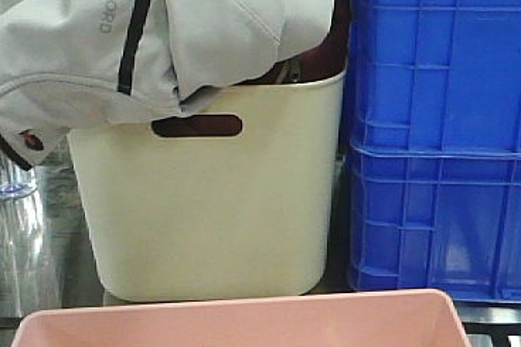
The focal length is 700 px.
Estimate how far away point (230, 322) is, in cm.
53.5
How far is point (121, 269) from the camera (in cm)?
66.0
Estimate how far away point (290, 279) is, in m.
0.67
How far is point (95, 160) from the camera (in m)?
0.61
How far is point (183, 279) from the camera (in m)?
0.66
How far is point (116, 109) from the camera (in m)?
0.50
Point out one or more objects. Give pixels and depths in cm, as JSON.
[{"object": "clear water bottle", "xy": [10, 180], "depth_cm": 87.0}, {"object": "cream plastic basket", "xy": [231, 196], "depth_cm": 62.6}]
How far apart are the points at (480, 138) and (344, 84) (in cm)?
12.8
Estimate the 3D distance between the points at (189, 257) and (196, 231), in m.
0.03
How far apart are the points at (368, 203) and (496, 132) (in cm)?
13.2
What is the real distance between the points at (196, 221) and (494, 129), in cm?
27.9
